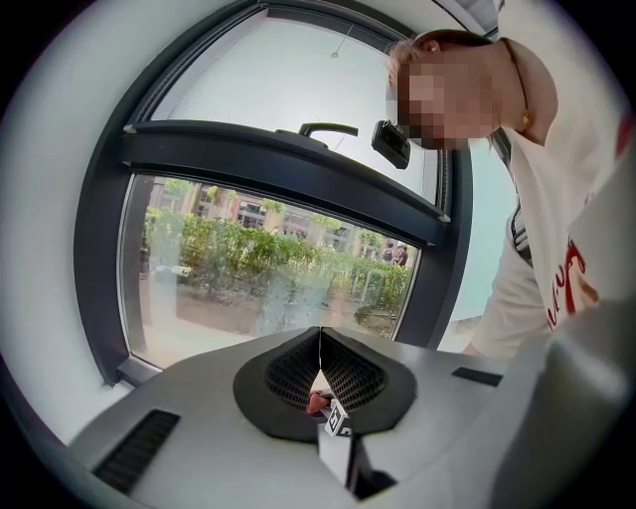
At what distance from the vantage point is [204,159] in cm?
20.6

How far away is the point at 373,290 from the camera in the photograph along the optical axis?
447mm

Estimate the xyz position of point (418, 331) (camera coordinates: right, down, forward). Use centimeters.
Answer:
(28.5, 23.1, 34.9)

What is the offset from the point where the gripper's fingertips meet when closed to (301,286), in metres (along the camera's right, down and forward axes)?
(-0.059, 0.058, 0.337)

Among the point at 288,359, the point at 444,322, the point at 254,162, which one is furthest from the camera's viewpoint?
the point at 444,322

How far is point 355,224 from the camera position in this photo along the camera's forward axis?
0.373 metres

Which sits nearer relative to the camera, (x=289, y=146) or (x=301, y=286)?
(x=289, y=146)

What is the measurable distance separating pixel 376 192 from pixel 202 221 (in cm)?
43.0

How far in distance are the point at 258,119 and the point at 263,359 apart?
431mm

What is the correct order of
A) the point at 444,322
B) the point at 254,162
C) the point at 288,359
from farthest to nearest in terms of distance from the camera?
the point at 444,322 > the point at 254,162 > the point at 288,359

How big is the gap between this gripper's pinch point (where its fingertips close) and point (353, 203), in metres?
0.230

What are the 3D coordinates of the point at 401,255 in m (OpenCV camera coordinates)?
(0.261, 0.018, 0.432)

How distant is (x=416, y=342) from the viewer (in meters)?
0.343

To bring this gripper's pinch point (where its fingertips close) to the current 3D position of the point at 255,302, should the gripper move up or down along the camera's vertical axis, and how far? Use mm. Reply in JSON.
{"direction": "down", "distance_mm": 113}

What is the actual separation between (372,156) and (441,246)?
0.310 metres

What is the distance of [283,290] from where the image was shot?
44.4 centimetres

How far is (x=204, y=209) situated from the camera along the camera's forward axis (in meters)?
0.325

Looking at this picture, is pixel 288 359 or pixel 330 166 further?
pixel 330 166

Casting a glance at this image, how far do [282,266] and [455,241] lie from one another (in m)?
0.472

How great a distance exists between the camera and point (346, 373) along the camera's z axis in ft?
0.247

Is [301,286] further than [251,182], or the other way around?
[301,286]

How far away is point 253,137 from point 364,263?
0.400 meters

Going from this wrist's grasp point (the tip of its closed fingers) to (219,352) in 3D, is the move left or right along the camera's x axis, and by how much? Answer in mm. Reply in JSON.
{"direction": "left", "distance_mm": 62}

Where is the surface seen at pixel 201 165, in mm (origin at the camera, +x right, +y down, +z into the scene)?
(-209, -151, 206)

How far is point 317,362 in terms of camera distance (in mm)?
98

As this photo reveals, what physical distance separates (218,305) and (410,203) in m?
0.626

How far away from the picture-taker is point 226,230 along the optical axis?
35.3cm
